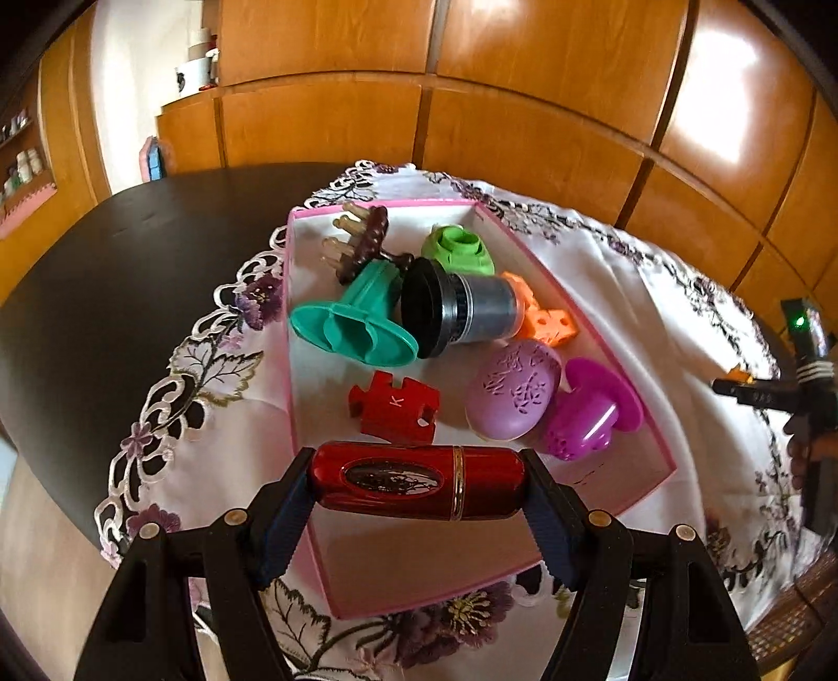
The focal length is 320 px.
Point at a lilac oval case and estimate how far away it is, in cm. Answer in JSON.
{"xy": [510, 391], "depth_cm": 15.6}
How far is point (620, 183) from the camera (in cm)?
41.2
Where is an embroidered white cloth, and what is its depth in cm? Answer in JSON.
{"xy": [208, 434], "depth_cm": 15.4}
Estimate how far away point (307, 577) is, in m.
0.117
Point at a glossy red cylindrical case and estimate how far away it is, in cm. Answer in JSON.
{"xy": [438, 481], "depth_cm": 9.7}
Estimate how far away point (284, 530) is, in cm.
7.6
